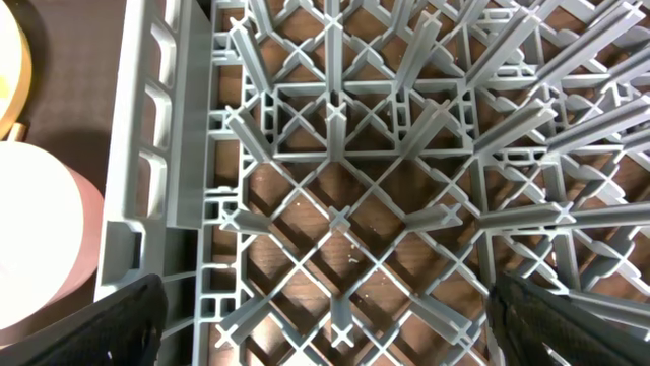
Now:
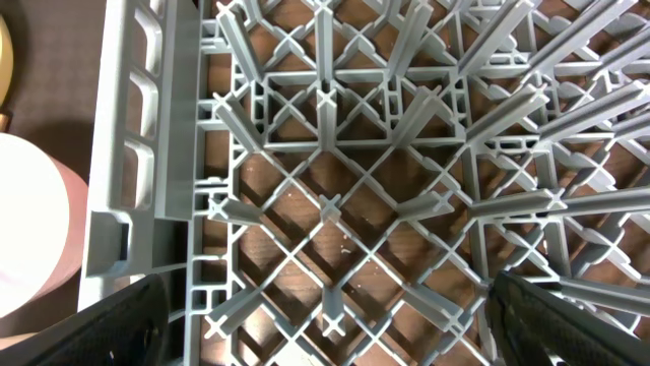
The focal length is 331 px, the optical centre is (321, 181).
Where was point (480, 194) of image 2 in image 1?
[488, 206]
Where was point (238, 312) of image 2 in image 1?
[247, 321]
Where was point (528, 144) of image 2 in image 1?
[536, 156]
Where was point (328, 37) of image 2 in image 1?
[338, 50]
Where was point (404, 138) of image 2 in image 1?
[412, 150]
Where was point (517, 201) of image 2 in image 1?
[525, 214]
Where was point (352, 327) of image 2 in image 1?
[360, 338]
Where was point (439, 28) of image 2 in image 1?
[446, 41]
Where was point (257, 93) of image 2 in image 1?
[267, 103]
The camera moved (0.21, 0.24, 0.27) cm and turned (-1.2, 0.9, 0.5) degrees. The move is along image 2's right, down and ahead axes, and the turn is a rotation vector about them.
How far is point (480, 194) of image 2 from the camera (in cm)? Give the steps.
In image 1: (488, 206)
Lens distortion: small
Corrected for the turn = (488, 206) rotated by (1.2, -0.9, -0.5) degrees = (481, 197)
Shift in y = 197 - 194 = 3 px, too small to triangulate
Depth ≈ 24.3 cm
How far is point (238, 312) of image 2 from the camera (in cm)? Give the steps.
In image 1: (247, 321)
Lens distortion: small
Corrected for the turn = (247, 321) rotated by (1.2, -0.9, -0.5) degrees = (243, 314)
Shift in x = 243 - 238 = 5 px, too small to triangulate
Depth ≈ 16.2 cm
